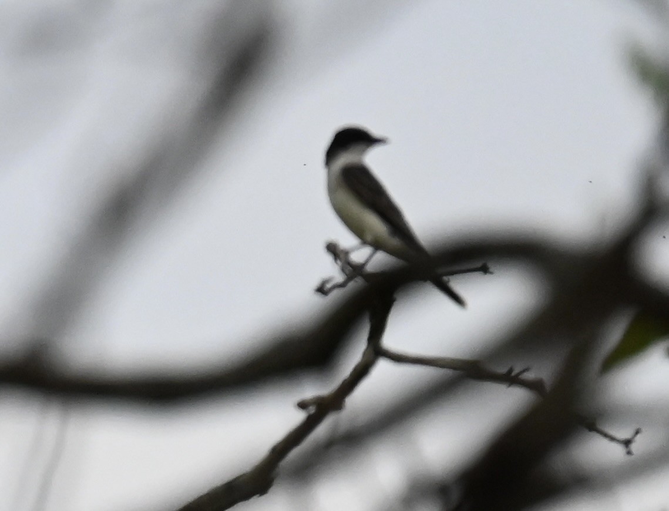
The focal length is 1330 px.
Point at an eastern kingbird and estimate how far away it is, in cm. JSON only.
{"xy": [370, 202], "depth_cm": 110.1}
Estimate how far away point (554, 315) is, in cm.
48.4
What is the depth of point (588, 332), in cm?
48.1
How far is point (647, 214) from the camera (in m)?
0.472
